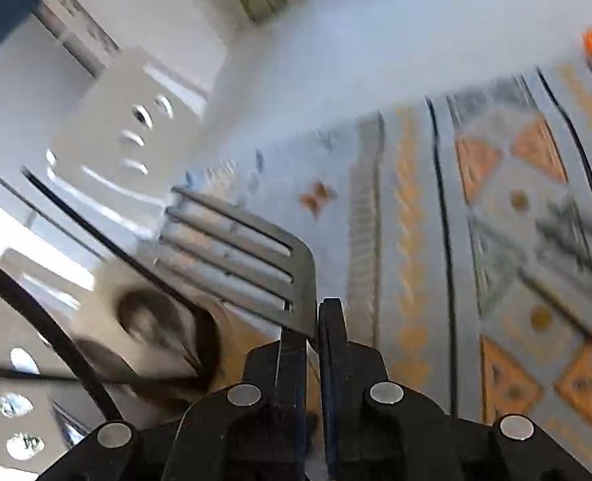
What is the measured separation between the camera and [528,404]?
8.64 inches

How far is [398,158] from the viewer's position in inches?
15.21

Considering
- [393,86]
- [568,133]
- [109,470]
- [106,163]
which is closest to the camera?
[109,470]

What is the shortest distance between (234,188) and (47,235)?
0.730m

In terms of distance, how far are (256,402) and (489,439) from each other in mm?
47

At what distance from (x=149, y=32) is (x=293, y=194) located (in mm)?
631

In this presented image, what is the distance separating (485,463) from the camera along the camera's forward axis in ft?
0.211

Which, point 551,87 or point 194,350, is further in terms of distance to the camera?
point 551,87

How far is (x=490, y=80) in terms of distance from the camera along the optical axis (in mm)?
387

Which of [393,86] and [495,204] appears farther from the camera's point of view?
[393,86]

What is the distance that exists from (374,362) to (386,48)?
20.83 inches

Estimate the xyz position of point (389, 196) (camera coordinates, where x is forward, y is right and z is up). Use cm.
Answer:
(36.7, 8.4, 3.9)

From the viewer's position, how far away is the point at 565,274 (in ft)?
0.809

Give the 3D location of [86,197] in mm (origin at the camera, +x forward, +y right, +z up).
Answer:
(603, -334, 64)

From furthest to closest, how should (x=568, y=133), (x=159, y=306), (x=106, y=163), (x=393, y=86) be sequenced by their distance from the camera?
(x=106, y=163), (x=393, y=86), (x=568, y=133), (x=159, y=306)

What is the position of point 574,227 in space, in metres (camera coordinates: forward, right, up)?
(0.257, 0.204, 0.006)

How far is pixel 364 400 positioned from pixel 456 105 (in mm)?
389

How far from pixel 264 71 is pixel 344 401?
0.672 metres

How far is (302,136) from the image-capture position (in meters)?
0.505

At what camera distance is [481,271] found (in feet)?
0.938

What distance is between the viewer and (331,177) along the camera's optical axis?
0.421 metres

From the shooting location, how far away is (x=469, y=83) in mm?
401

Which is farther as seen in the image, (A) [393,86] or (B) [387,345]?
(A) [393,86]
